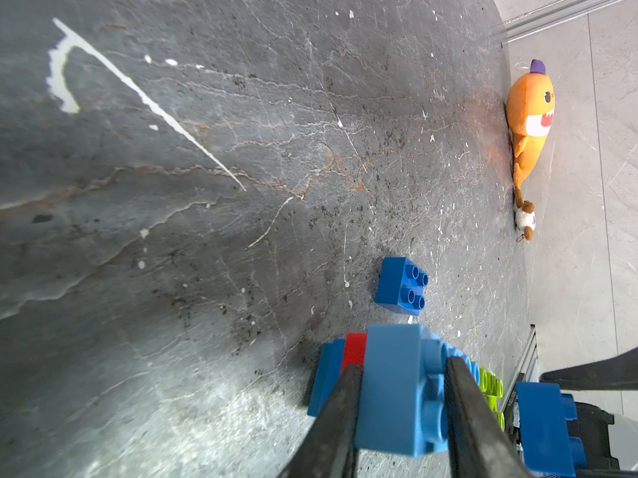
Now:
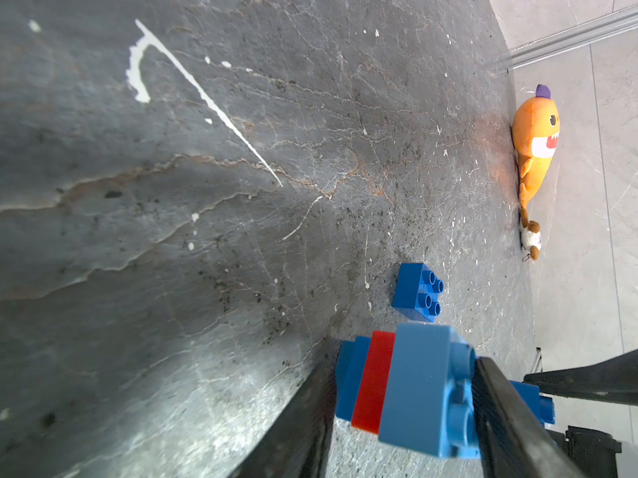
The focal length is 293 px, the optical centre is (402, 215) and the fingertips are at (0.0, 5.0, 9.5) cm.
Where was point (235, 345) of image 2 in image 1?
[200, 360]
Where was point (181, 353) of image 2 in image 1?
[138, 376]
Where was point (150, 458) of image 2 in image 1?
out of view
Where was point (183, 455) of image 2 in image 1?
[147, 477]
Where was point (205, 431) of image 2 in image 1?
[170, 450]
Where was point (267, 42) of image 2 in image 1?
[220, 33]
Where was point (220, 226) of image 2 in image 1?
[174, 239]
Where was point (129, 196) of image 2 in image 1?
[62, 218]
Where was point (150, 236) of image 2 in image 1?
[91, 259]
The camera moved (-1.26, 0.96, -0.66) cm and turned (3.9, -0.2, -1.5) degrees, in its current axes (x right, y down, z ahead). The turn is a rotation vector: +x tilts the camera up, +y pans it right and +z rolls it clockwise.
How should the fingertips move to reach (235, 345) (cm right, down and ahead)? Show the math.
Match in image 1: (200, 360)
Lens distortion: small
Corrected for the turn = (200, 360) rotated by (-3.9, 0.2, 1.5) degrees = (190, 380)
Parallax in x = 190 - 235 = -45 px
Pixels from centre = 190 - 402 = -212 px
Depth = (focal length × move right - pixels from centre × move ahead) / parallax = (293 × (-1.26) - (-212) × (-0.66)) / (-45) = (-369.18 - 139.92) / (-45) = -509.1 / (-45) = 11.3 cm
Right of the camera ≈ -6.4 cm
Down from the camera ≈ 4.7 cm
Offset = (right, down, depth) - fingertips = (-6.4, 4.7, 11.3) - (0.0, 5.0, 9.5) = (-6.4, -0.3, 1.8) cm
Between the fingers? no
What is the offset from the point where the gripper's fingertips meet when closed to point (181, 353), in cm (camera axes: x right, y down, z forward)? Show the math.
Match in image 1: (138, 376)
Lens distortion: small
Corrected for the turn = (138, 376) rotated by (-3.9, 0.2, 1.5) degrees = (125, 395)
Parallax in x = 125 - 181 = -56 px
Pixels from centre = 125 - 402 = -277 px
Depth = (focal length × move right - pixels from centre × move ahead) / parallax = (293 × (-1.26) - (-277) × (-0.66)) / (-56) = (-369.18 - 182.82) / (-56) = -552 / (-56) = 9.9 cm
Right of the camera ≈ -7.4 cm
Down from the camera ≈ 4.4 cm
Offset = (right, down, depth) - fingertips = (-7.4, 4.4, 9.9) - (0.0, 5.0, 9.5) = (-7.4, -0.6, 0.4) cm
Between the fingers? no
